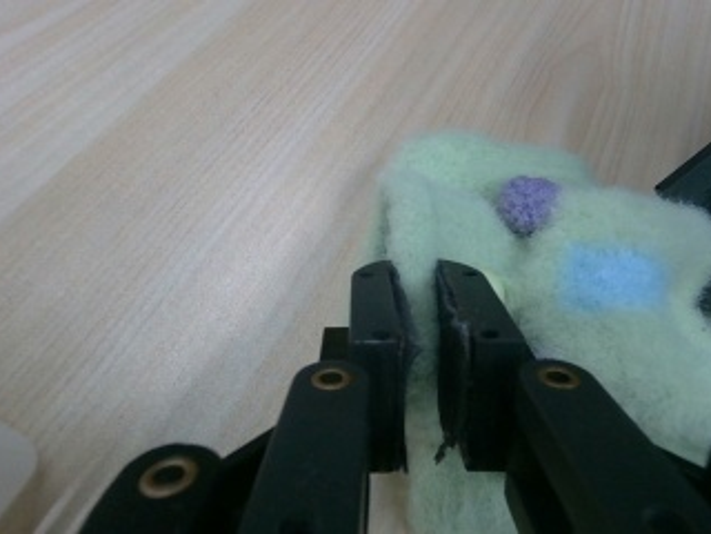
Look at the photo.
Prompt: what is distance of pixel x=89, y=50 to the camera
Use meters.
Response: 0.163m

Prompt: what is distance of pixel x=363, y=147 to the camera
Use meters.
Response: 0.163m

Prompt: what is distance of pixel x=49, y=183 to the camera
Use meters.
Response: 0.139m

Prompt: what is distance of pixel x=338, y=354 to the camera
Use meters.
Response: 0.082m

